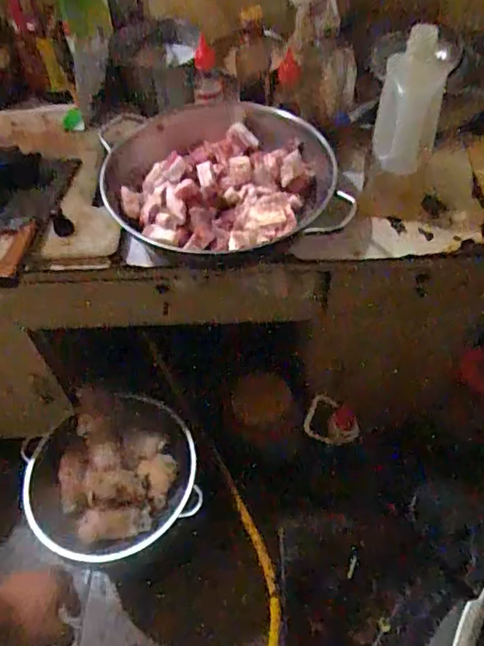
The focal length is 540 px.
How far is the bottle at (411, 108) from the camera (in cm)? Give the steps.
Opposite edges: (429, 23), (394, 175)
Actual span ≈ 21.1 cm
Span in pixels = √((429 − 394)² + (175 − 23)²) = 156 px
Depth = focal length × actual span / span in pixels = 540 × 21.1 / 156 = 73.0 cm
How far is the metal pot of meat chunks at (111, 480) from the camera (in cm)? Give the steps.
Opposite edges: (112, 392), (112, 575)
Actual span ≈ 33.8 cm
Span in pixels = 575 − 392 = 183 px
Depth = focal length × actual span / span in pixels = 540 × 33.8 / 183 = 99.7 cm
